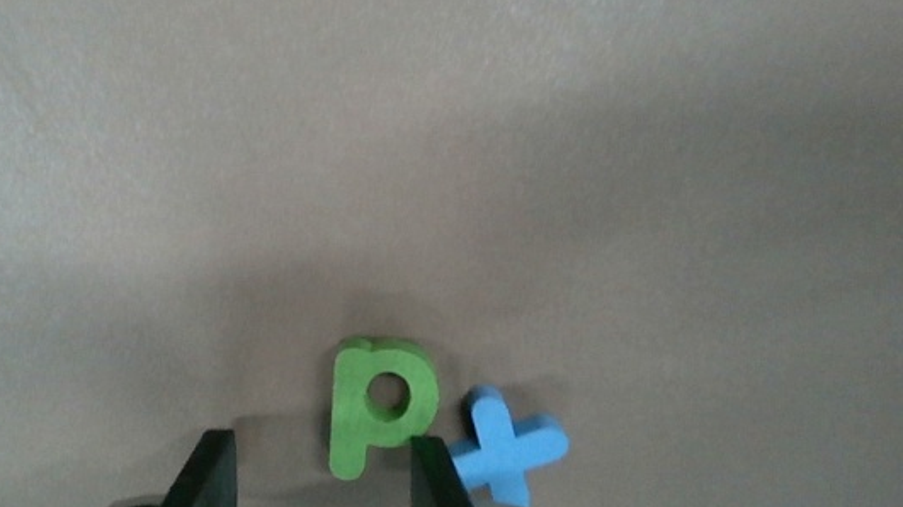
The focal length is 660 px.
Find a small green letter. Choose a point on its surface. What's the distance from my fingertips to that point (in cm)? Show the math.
Where the fingertips would meet: at (322, 491), depth: about 16.4 cm
Small green letter: at (364, 422), depth: about 15.3 cm
Forward = object depth - fingertip depth = 15.3 - 16.4 = -1.1 cm
Right of the fingertips: about 1.0 cm
Down from the fingertips: about -2.0 cm
Distance = sqrt(forward^2 + right^2 + down^2) = sqrt((-1.1)^2 + 1.0^2 + (-2.0)^2) = 2.5 cm
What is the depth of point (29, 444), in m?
0.162
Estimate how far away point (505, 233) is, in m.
0.154
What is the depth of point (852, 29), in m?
0.146
